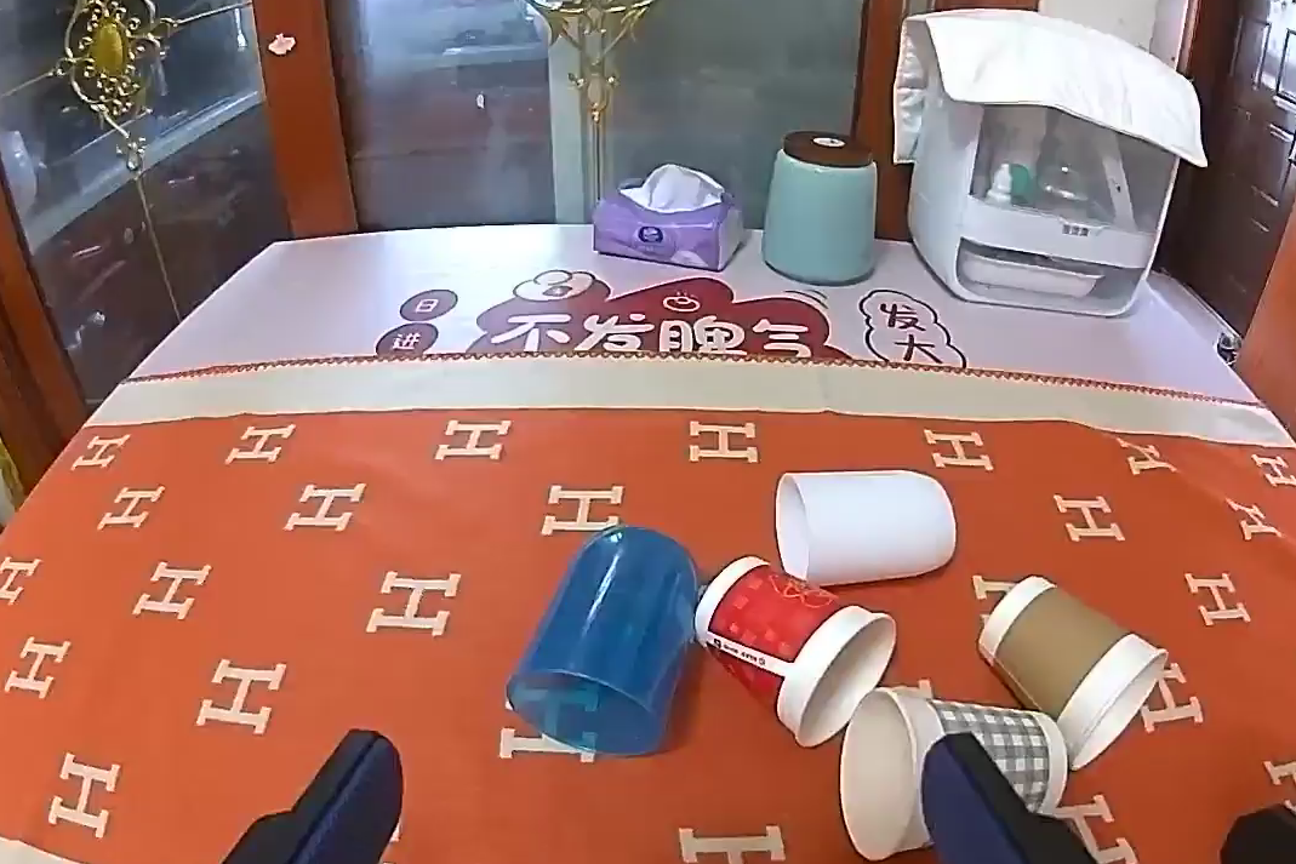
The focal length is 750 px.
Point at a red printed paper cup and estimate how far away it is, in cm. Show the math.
Position in the image: (794, 644)
Opposite edges: (744, 686), (836, 596)
Apparent size = √((836 − 744)² + (686 − 596)²) = 129 px
Real size ≈ 6.1 cm
Distance from the camera = focal length × real size / apparent size = 750 × 6.1 / 129 = 35.5 cm
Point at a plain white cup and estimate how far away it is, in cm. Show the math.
Position in the image: (849, 528)
Opposite edges: (864, 472), (867, 581)
Apparent size = √((867 − 864)² + (581 − 472)²) = 109 px
Real size ≈ 6.2 cm
Distance from the camera = focal length × real size / apparent size = 750 × 6.2 / 109 = 42.7 cm
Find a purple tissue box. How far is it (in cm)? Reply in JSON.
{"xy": [700, 239], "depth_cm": 72.5}
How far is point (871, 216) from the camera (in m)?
0.696
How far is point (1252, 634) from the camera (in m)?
0.400
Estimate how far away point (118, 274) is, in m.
1.042
